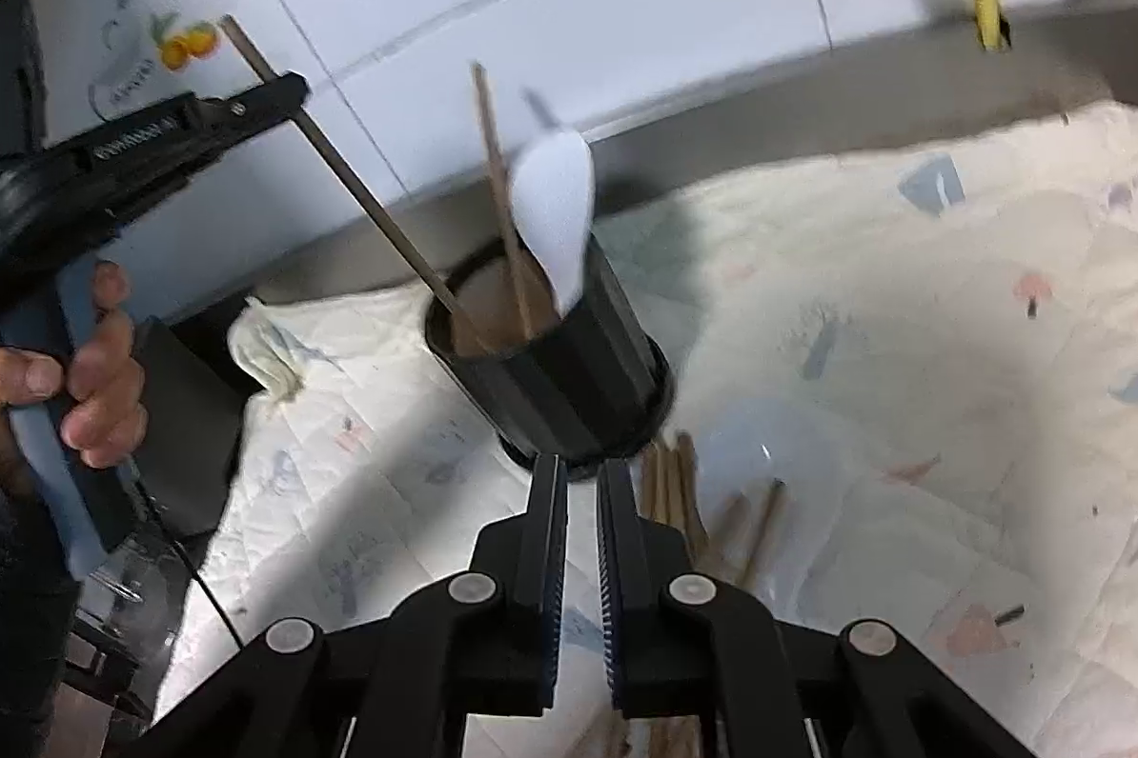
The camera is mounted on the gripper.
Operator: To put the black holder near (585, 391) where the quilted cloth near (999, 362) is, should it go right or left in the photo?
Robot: Right.
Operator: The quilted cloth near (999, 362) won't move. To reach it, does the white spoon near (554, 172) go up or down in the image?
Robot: Down.
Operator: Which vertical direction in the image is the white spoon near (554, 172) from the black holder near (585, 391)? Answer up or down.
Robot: Up.
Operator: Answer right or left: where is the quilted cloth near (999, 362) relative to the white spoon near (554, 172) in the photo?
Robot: Right.
